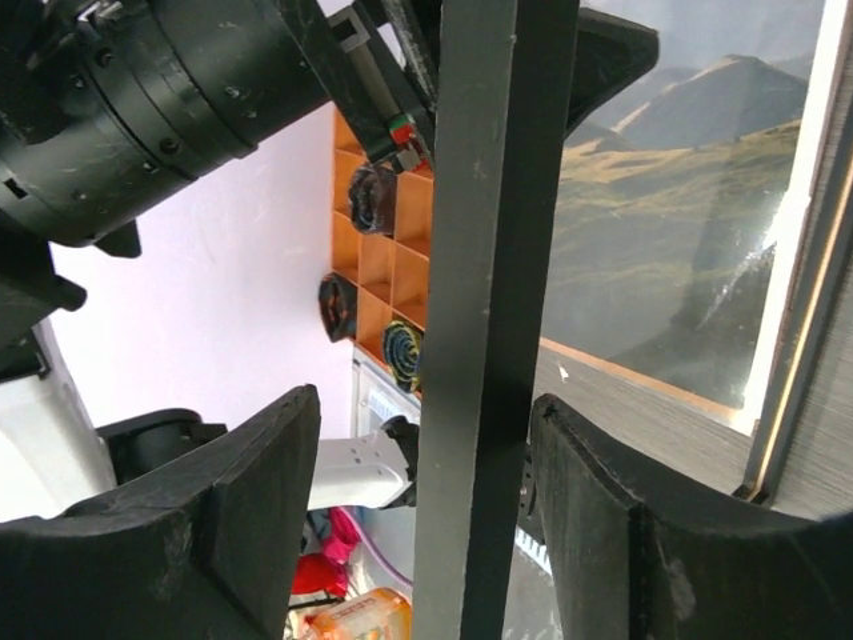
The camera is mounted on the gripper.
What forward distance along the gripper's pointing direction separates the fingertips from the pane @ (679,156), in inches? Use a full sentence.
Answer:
For the fingertips to be even with the pane @ (679,156), the arm must advance 11.3 in.
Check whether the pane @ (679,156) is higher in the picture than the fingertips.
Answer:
Yes.
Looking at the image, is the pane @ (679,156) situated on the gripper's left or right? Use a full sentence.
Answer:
The pane @ (679,156) is positioned to the gripper's right.
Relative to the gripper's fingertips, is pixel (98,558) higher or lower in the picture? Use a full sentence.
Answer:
Pixel (98,558) is lower in the picture.
